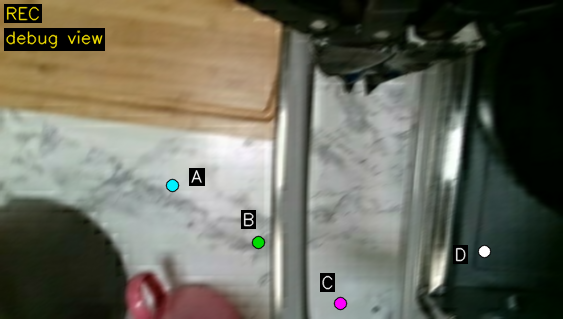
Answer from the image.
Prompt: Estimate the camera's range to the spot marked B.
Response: 36.9 cm

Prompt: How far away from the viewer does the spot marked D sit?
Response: 32.8 cm

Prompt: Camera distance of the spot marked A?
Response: 36.6 cm

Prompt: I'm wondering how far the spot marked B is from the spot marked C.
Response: 9.3 cm

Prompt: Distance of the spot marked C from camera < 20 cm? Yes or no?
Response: no

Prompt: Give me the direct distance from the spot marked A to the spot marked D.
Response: 26.7 cm

